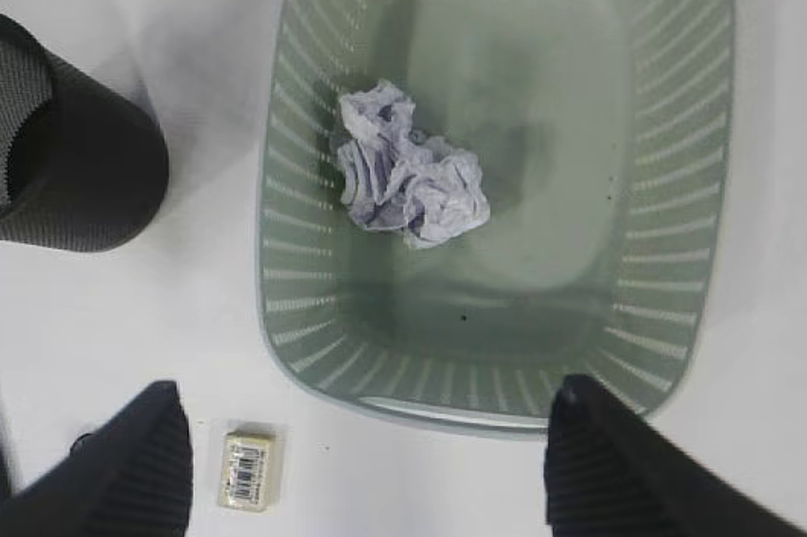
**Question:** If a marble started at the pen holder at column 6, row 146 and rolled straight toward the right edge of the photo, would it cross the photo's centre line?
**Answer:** Yes

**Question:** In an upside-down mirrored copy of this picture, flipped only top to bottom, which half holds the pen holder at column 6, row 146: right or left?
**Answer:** Left

